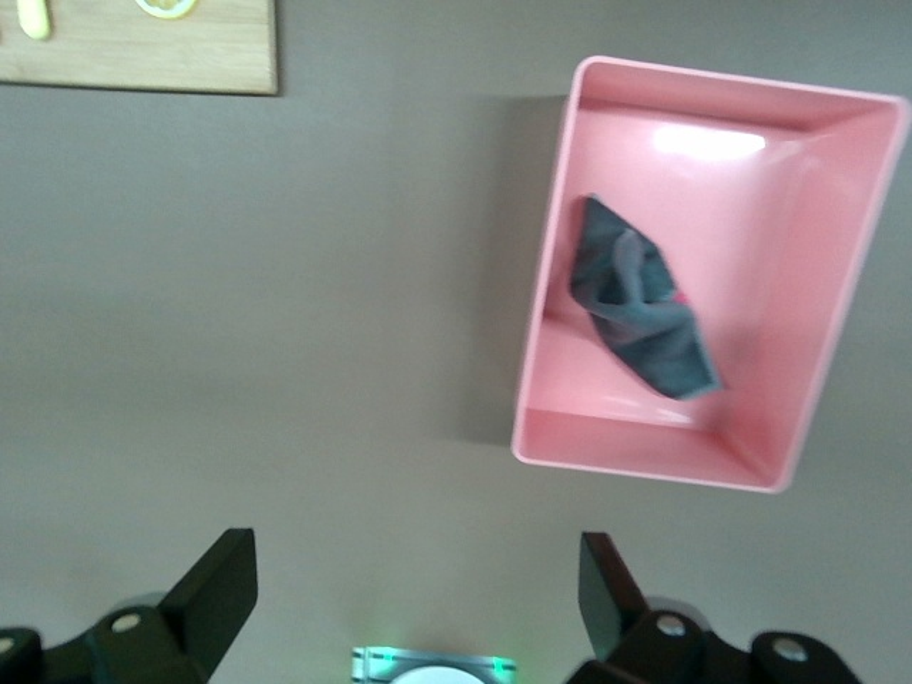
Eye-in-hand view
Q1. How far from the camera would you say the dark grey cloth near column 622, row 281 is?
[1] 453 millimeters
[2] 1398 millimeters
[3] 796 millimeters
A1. 1

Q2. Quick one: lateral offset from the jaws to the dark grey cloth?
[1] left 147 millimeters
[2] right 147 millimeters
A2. 2

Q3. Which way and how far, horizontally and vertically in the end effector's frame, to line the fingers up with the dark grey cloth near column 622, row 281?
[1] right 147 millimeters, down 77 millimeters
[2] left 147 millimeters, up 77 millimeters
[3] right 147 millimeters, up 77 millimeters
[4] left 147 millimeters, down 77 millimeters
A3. 3

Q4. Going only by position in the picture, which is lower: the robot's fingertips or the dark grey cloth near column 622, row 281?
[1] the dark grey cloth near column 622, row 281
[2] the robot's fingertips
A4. 2

